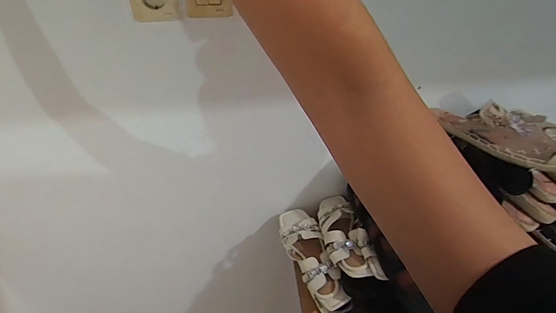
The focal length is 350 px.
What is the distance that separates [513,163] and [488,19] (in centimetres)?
33.7

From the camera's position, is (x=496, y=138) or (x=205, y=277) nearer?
(x=496, y=138)

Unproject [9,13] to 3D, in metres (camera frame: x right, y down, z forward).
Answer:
(-0.441, -0.235, 0.589)

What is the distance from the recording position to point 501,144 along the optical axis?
0.66m

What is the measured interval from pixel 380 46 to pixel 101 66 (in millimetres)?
597

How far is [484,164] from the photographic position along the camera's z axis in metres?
0.69

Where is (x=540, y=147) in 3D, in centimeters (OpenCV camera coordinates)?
(49.4, -1.7, 64.8)

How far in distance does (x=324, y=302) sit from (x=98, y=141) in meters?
0.58

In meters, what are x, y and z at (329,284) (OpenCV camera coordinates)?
(0.111, 0.276, 0.765)

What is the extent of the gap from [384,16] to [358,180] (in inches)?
25.74

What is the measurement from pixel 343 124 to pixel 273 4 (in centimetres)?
8.4

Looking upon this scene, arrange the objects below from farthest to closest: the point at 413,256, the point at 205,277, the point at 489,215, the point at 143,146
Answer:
the point at 205,277, the point at 143,146, the point at 413,256, the point at 489,215

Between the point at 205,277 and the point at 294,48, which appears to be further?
the point at 205,277

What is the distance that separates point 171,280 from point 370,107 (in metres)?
1.06

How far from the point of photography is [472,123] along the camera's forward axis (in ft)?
2.35

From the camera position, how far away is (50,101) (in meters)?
0.69

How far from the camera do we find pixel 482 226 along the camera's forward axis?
0.655 feet

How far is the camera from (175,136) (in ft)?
2.53

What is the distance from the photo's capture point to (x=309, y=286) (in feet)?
2.57

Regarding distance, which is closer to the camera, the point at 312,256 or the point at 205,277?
the point at 312,256

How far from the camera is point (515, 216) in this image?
69.3 cm

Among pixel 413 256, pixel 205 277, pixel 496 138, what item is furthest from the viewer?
pixel 205 277

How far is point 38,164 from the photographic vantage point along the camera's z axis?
2.555ft
